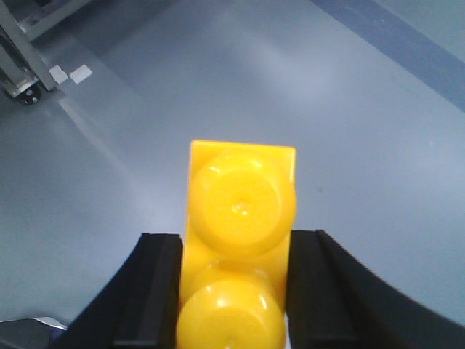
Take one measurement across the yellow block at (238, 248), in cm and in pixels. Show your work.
Actual span ≈ 3.1 cm
Opposite edges: (185, 244), (288, 252)
Span in pixels = √((288 - 185)² + (252 - 244)²) = 103 px
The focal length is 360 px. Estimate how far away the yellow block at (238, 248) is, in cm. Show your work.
Depth = focal length × actual span / span in pixels = 360 × 3.1 / 103 = 10.8 cm
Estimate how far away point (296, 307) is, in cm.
9.5
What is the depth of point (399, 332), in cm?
6.9
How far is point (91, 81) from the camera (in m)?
1.253
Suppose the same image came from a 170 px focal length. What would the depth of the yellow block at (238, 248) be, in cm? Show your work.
Depth = focal length × actual span / span in pixels = 170 × 3.1 / 103 = 5.1 cm
